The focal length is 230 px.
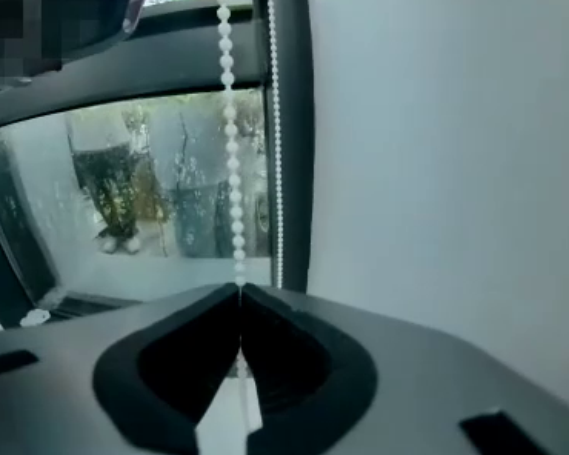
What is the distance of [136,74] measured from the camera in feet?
0.62

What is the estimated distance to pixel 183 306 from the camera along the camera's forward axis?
0.274 ft

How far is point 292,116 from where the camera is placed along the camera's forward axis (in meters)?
0.18

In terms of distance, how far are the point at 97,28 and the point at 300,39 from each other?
0.512ft

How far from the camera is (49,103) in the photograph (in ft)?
0.59

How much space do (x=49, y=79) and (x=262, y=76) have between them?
28.4 cm

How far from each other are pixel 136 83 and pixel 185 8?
0.336ft

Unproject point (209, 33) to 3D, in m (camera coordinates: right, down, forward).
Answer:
(-0.072, -0.202, 0.180)

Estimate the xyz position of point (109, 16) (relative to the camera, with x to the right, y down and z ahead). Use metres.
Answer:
(-0.071, -0.085, 0.053)

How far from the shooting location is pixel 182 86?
20.9cm

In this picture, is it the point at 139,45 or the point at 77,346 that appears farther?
the point at 139,45

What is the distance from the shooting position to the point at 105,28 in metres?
0.06

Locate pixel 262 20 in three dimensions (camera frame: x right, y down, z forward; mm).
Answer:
(-15, -214, 183)

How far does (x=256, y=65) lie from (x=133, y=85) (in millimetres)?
146

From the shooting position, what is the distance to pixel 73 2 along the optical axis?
0.04 m

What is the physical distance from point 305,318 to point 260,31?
25.9 centimetres

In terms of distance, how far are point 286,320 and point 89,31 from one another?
14.1cm

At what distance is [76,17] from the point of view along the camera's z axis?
44mm

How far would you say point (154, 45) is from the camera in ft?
0.57

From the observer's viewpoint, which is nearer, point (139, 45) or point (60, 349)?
point (60, 349)
